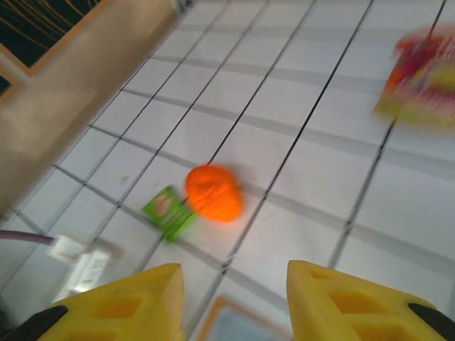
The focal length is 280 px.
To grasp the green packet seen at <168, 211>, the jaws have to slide left.
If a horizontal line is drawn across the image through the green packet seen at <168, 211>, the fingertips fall below it.
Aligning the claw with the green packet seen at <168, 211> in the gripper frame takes 8 cm to the left and 13 cm down.
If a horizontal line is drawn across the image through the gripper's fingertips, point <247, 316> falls below it.
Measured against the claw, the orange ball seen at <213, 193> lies left.
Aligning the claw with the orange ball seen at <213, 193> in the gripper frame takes 2 cm to the left and 9 cm down.
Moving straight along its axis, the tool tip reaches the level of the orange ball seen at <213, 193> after 20 cm.
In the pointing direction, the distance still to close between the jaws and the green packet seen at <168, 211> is 23 cm.
